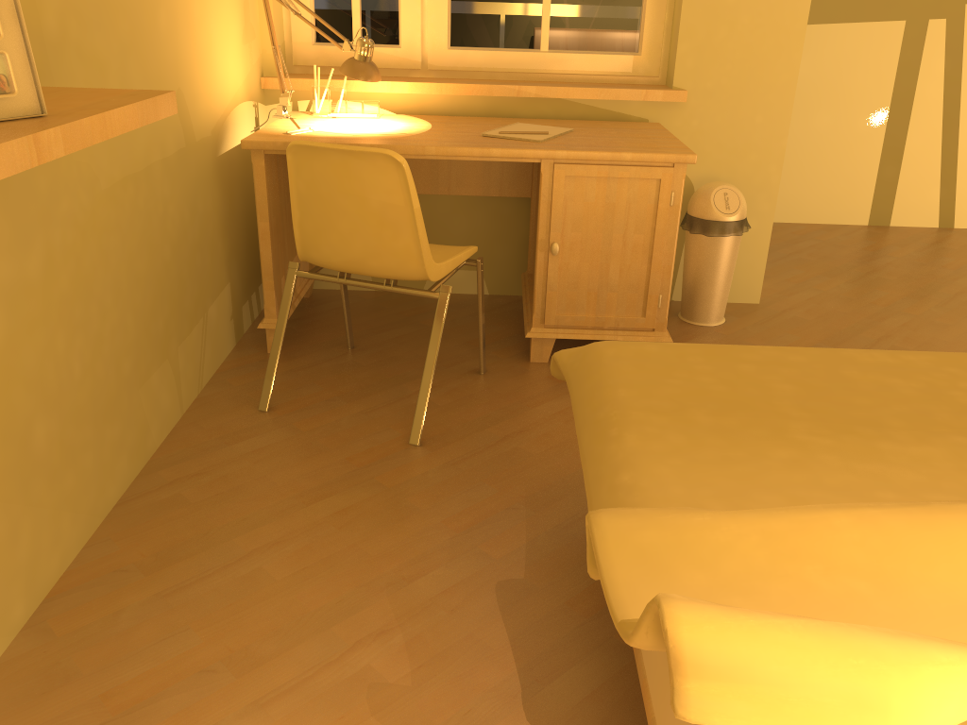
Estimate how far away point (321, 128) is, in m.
2.79
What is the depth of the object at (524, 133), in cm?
276.1
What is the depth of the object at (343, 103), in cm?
304.5
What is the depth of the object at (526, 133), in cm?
282.7
